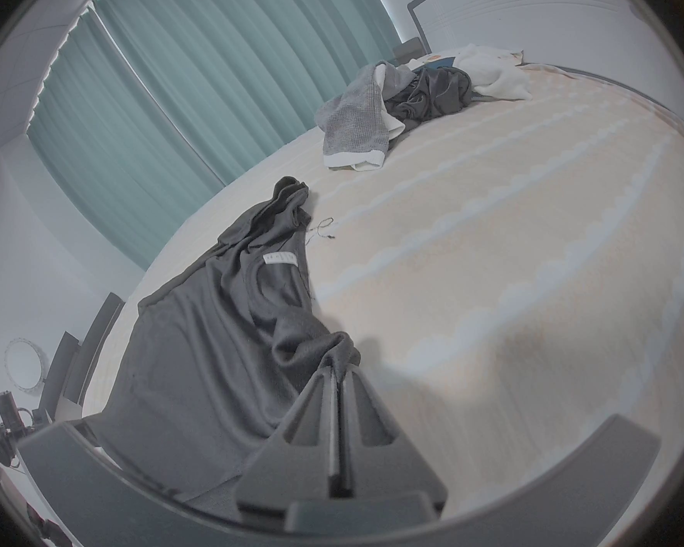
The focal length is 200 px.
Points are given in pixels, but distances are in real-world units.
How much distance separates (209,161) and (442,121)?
1.650 metres

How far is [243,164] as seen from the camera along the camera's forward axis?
51.17 inches

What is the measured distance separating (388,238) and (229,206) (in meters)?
0.620

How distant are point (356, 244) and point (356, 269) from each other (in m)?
0.029

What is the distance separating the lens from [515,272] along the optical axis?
95 millimetres

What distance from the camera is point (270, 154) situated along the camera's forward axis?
4.222 ft

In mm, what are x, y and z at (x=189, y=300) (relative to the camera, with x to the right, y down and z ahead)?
(-227, 43, 250)

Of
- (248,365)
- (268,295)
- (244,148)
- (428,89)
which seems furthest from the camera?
(244,148)

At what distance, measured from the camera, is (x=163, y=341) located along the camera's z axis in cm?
22.8

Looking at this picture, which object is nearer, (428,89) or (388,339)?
(388,339)

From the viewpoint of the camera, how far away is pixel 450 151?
20.1 cm

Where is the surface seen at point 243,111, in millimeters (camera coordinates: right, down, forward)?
(-681, -1121, 1043)

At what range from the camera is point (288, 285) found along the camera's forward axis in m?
0.159

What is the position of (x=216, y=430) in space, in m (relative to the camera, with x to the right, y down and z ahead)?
(-0.091, 0.118, 0.109)

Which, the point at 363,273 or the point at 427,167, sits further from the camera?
the point at 427,167

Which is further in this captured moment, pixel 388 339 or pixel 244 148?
pixel 244 148

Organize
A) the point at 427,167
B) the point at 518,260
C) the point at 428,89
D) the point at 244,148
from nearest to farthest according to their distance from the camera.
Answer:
1. the point at 518,260
2. the point at 427,167
3. the point at 428,89
4. the point at 244,148

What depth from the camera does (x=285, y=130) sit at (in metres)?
1.197

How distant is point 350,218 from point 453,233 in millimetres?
105

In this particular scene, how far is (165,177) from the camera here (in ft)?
3.956

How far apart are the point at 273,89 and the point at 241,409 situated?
1637 millimetres

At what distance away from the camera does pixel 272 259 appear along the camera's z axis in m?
0.173

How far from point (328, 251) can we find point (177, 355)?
22.7cm
